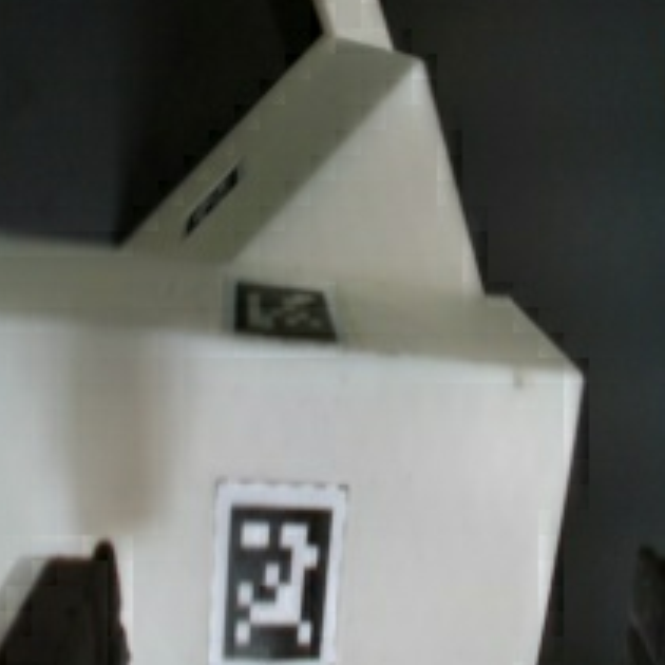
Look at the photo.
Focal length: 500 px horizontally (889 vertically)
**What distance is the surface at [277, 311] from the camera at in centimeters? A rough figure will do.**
10

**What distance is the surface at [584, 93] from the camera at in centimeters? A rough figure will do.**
27

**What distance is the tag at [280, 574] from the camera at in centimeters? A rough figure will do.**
10

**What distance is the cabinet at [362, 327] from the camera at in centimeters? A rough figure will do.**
10

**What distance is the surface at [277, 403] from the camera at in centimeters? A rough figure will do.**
9

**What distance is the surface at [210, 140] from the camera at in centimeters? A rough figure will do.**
24

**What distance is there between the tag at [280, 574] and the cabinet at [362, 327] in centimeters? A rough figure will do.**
3

